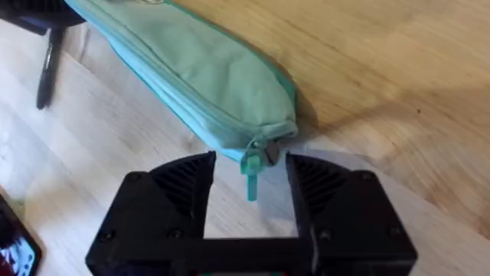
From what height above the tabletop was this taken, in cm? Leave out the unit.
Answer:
23.1
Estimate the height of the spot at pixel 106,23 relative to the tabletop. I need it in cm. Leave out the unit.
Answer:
9.9
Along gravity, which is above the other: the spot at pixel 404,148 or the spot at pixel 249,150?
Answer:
spot at pixel 249,150
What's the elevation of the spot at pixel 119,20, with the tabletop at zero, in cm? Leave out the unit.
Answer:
9.4
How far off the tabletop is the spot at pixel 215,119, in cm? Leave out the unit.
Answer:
8.1
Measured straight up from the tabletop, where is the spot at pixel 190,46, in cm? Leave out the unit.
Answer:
6.8
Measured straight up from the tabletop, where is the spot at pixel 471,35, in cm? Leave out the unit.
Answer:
0.0
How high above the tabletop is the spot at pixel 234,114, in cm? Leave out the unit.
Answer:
7.0
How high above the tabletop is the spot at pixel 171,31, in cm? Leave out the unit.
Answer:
7.1
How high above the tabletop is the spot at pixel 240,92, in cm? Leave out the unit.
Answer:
6.0
